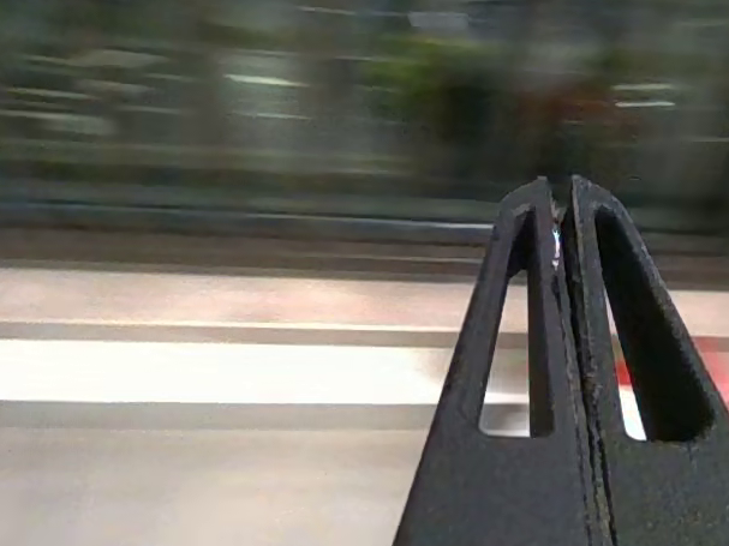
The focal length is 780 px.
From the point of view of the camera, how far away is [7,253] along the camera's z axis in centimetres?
121.1

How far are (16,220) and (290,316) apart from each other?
1.335 ft

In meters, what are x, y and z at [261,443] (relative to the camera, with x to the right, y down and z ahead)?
(-0.165, 0.283, 1.357)

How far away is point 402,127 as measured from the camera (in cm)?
105.5

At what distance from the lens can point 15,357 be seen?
1.223m

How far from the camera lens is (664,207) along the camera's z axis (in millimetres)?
1137

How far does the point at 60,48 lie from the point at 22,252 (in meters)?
0.345

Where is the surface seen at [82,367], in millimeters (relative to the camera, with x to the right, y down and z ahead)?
(-409, 139, 1240)

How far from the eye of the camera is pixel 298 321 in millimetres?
1160

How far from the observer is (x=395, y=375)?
123.7 centimetres

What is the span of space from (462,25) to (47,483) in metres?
0.954

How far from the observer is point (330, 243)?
119.5cm

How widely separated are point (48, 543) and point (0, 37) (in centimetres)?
73.1

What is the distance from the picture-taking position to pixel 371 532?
1.242 metres

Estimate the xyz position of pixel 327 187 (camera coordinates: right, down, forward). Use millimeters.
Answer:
(-49, -123, 1136)

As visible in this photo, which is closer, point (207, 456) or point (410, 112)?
point (410, 112)

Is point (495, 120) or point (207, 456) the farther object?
point (207, 456)

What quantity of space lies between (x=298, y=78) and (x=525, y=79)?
0.291m

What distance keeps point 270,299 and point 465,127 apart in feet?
1.251

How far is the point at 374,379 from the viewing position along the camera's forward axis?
4.088ft
